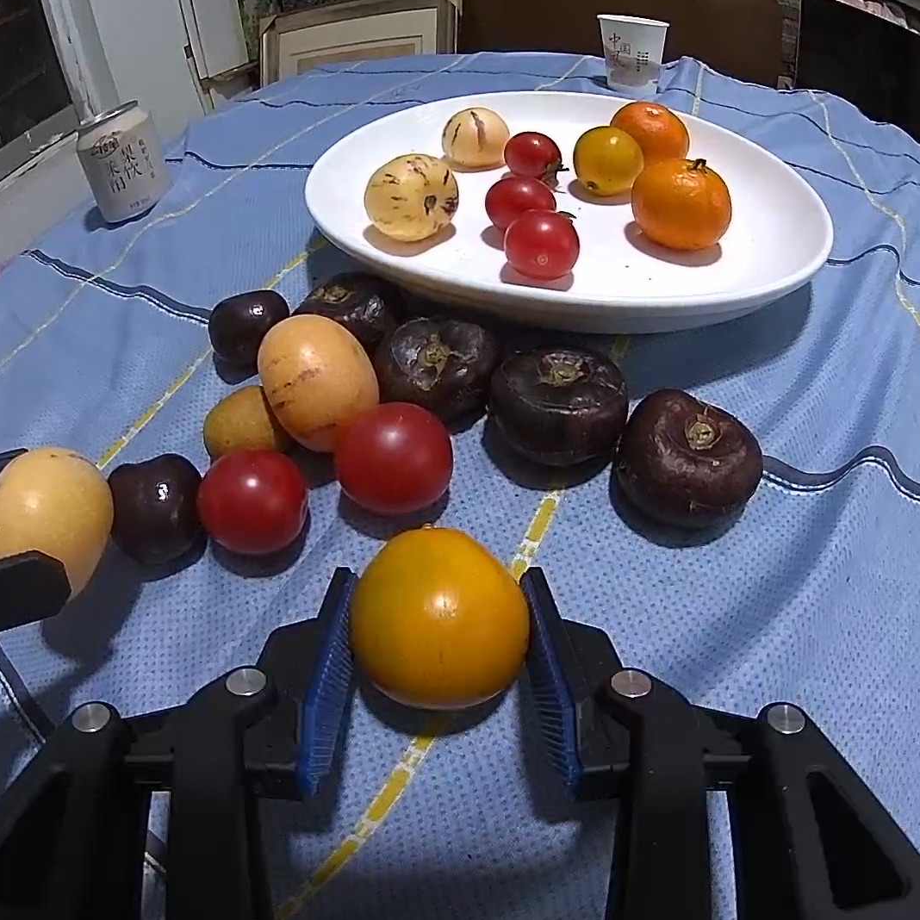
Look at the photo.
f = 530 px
I'm about to grab the tomato located at (x=392, y=458). How wide is it? Use cm. -> 3.1 cm.
How far is the can located at (x=119, y=144) from the tomato located at (x=392, y=458)? Use cm. -> 35.7 cm.
